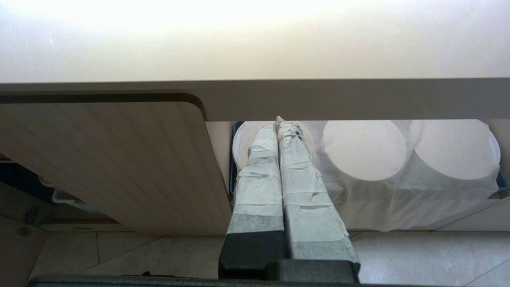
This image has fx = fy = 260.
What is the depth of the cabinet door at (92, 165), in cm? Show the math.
Actual size ≈ 39.5 cm
Opposite edges: (18, 163), (219, 169)
Size in pixels = √((219 − 18)² + (169 − 163)²) = 201 px
Distance = focal length × actual size ÷ size in pixels = 260 × 39.5 ÷ 201 = 51.1 cm
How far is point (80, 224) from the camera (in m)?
1.021
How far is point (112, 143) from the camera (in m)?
0.443
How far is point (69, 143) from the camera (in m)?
0.443
